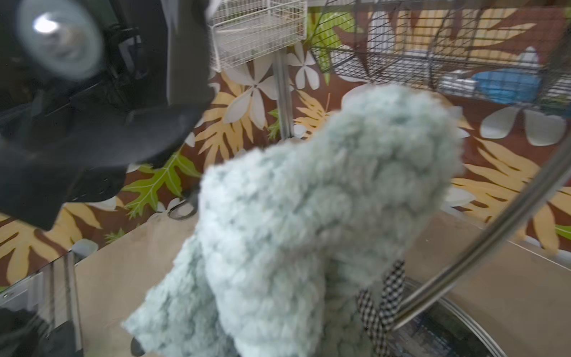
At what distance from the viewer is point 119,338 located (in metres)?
0.42

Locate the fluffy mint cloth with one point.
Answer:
(301, 226)

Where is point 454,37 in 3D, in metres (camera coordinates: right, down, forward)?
(0.296, -0.232, 0.444)

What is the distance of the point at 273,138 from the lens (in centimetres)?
91.9

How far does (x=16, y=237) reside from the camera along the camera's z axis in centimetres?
49.4

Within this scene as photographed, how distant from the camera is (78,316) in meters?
0.46

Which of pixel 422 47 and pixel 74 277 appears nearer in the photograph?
pixel 422 47

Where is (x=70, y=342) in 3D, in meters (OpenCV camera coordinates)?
(-0.391, 0.278, 0.413)

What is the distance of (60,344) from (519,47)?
89.4 centimetres

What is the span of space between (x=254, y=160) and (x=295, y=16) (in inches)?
26.70

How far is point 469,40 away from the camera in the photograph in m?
0.43

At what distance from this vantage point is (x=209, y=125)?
71.6cm

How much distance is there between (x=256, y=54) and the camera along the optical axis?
55.3cm

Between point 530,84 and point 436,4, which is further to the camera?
point 436,4

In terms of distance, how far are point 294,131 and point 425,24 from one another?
1.717 feet

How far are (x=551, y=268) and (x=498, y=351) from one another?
273 millimetres

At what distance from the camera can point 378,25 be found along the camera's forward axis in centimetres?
52.8

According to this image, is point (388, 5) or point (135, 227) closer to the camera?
point (388, 5)
